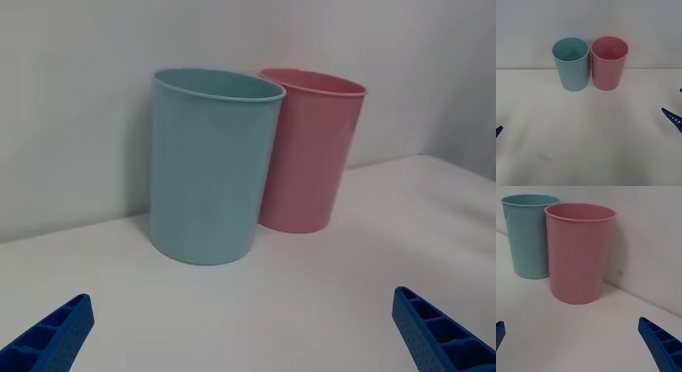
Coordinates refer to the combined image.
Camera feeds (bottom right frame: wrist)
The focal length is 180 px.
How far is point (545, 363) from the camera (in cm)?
32.8
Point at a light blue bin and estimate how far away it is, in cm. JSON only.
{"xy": [529, 235], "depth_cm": 47.5}
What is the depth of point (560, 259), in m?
0.408
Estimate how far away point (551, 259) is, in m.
0.436
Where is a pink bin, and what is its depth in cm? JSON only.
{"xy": [579, 254], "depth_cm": 38.6}
